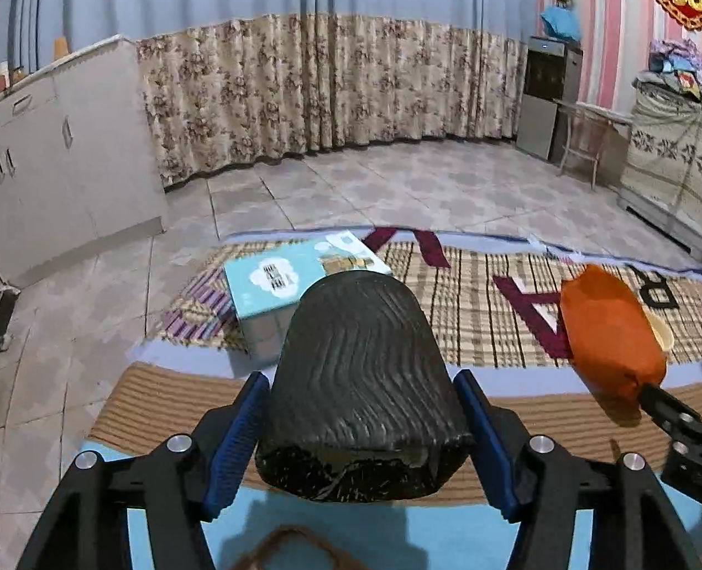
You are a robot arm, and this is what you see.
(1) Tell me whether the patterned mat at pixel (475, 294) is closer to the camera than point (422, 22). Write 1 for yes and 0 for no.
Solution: 1
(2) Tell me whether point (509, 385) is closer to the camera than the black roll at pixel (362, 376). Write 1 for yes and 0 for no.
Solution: 0
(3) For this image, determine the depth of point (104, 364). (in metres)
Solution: About 0.810 m.
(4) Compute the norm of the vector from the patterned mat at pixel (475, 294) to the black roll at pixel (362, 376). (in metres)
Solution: Roughly 0.216 m in a straight line.
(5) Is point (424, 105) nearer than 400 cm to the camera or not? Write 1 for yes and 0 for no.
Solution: 1
